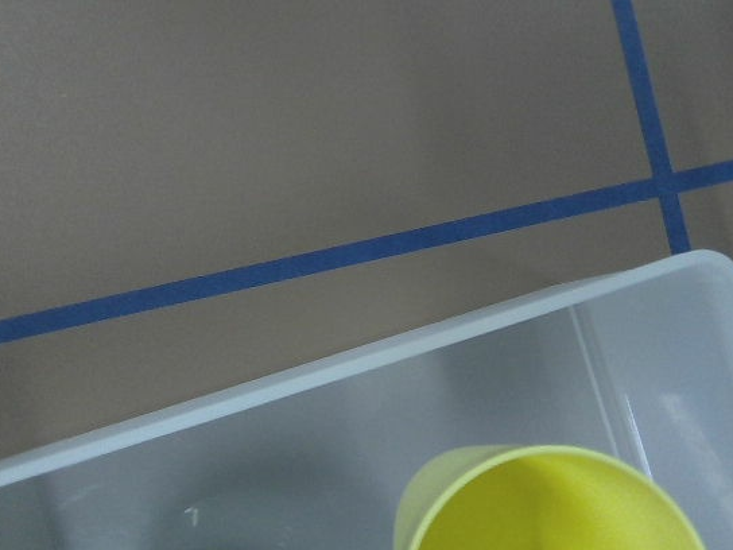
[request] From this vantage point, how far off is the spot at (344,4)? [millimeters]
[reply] 294 millimeters.
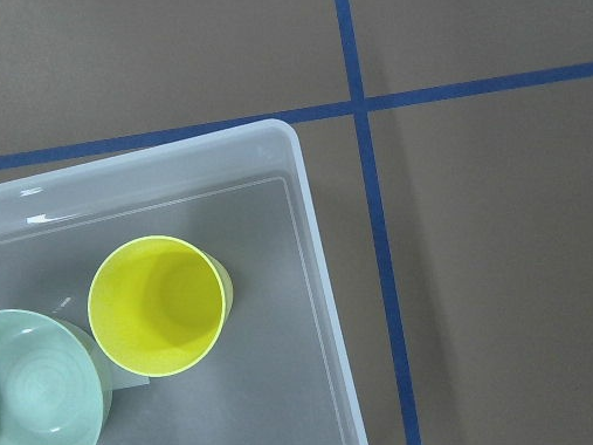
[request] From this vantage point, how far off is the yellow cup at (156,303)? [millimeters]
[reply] 373 millimeters.
